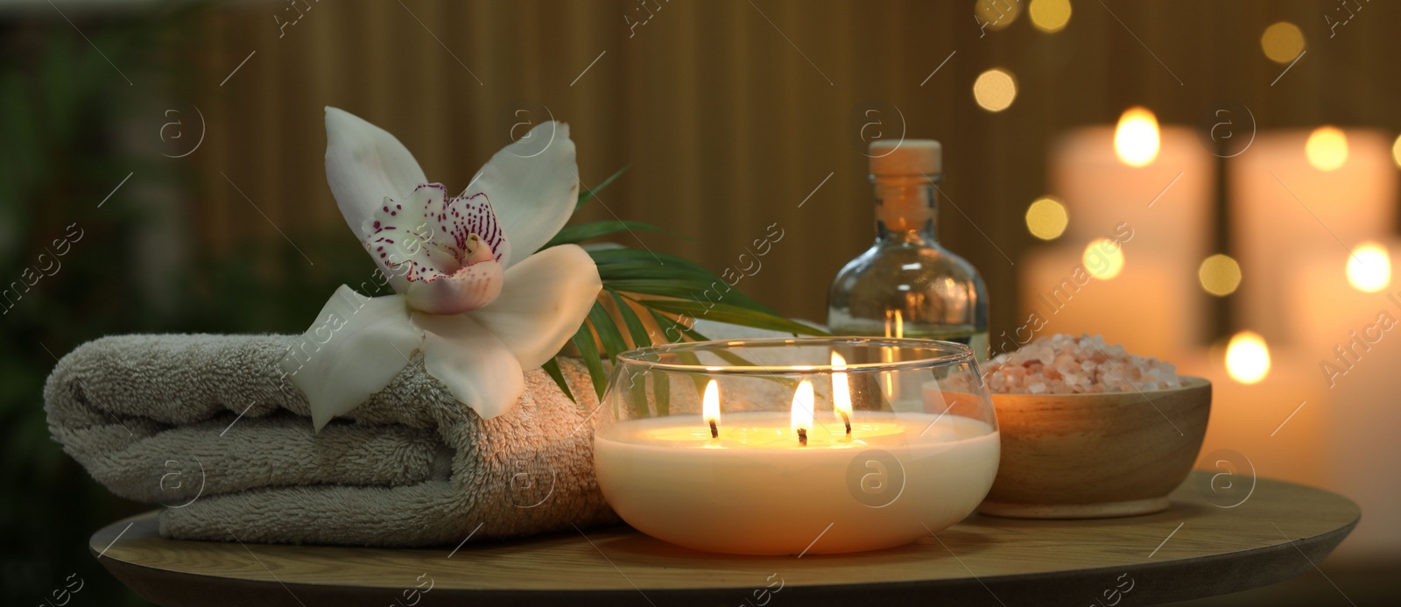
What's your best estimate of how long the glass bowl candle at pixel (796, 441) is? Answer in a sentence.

The estimate for the length of the glass bowl candle at pixel (796, 441) is 13.5 centimeters.

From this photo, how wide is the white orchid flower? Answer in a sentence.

The real-world width of the white orchid flower is close to 11.8 centimeters.

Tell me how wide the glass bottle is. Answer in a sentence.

Side to side, the width of the glass bottle is about 5.6 centimeters.

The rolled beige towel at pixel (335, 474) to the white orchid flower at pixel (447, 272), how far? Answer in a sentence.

The direct distance between the rolled beige towel at pixel (335, 474) and the white orchid flower at pixel (447, 272) works out to 8.3 centimeters.

